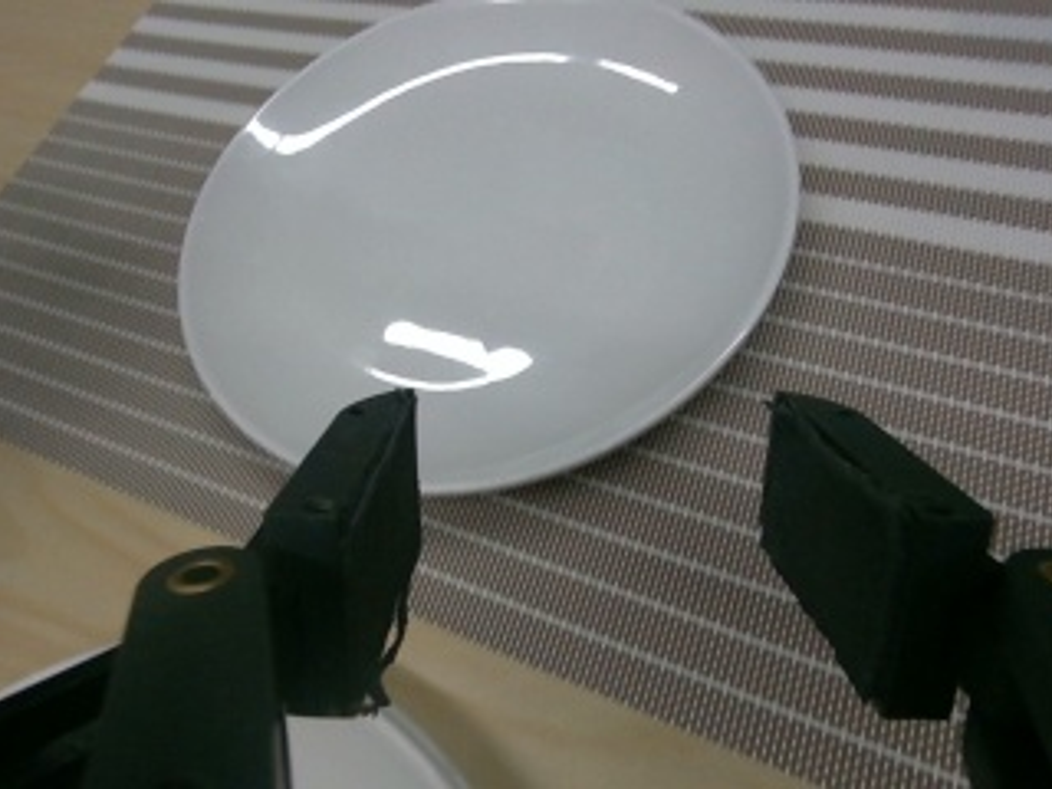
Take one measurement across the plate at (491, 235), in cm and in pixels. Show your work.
True size ≈ 19.3 cm
Edges: (185, 246), (790, 246)
Size in pixels = 790 - 185 = 605 px
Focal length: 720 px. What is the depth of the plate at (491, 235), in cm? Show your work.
Depth = focal length × true size / size in pixels = 720 × 19.3 / 605 = 23.0 cm
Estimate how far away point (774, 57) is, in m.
0.25
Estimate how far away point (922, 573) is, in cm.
6.8
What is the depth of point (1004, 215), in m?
0.21
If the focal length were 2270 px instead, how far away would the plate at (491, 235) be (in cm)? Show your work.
Depth = focal length × true size / size in pixels = 2270 × 19.3 / 605 = 72.4 cm
